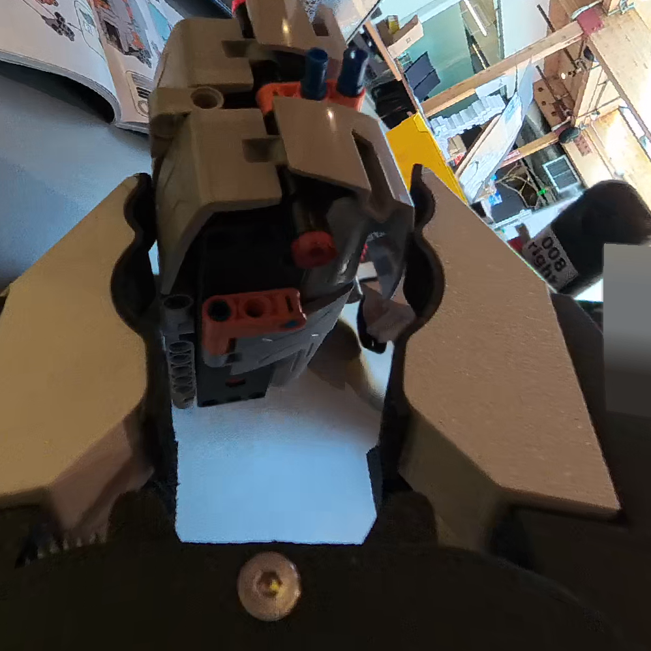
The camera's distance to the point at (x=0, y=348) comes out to 7.9 cm.
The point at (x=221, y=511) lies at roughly 19.1 cm from the camera.
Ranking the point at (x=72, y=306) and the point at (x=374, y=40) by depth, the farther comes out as the point at (x=374, y=40).
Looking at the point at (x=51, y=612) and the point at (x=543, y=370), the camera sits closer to the point at (x=51, y=612).
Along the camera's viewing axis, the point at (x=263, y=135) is 10.1 cm out.
